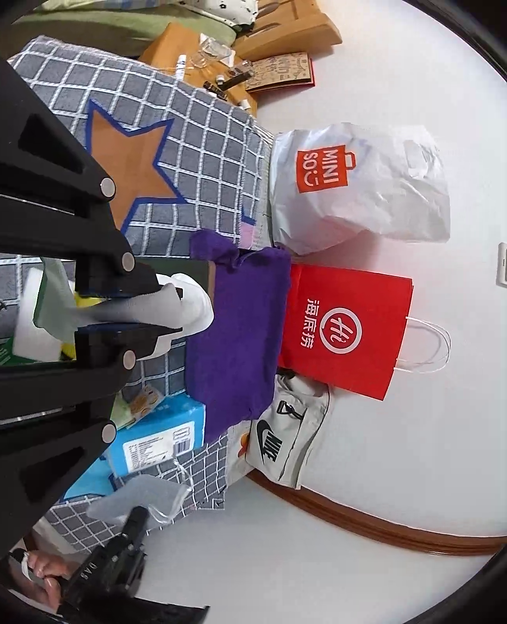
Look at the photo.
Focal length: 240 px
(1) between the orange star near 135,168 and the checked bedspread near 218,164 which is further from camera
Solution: The checked bedspread
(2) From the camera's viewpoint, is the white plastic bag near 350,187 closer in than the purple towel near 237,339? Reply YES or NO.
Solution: YES
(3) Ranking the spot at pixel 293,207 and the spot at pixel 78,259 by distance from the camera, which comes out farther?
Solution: The spot at pixel 293,207
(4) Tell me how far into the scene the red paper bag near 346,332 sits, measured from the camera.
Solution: 40.4 cm
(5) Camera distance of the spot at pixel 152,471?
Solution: 34.3 cm
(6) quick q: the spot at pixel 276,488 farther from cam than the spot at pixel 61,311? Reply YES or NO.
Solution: YES
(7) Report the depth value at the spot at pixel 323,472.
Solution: 58.6 cm
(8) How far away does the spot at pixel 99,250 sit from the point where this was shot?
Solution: 6.2 cm
